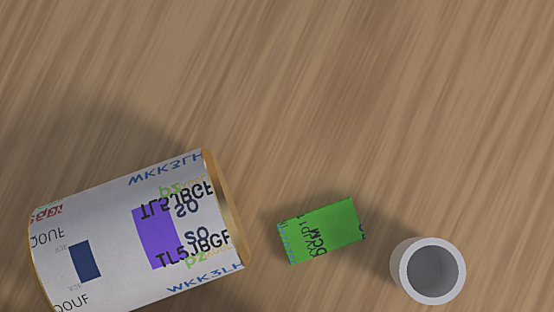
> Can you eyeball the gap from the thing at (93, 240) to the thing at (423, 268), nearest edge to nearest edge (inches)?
roughly 3.3 inches
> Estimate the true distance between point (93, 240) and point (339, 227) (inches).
roughly 5.9 inches
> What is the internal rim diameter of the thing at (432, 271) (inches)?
roughly 1.2 inches
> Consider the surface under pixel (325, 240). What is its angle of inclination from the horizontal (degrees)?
roughly 0°
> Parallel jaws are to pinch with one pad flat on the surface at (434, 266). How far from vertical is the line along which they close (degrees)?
roughly 0°
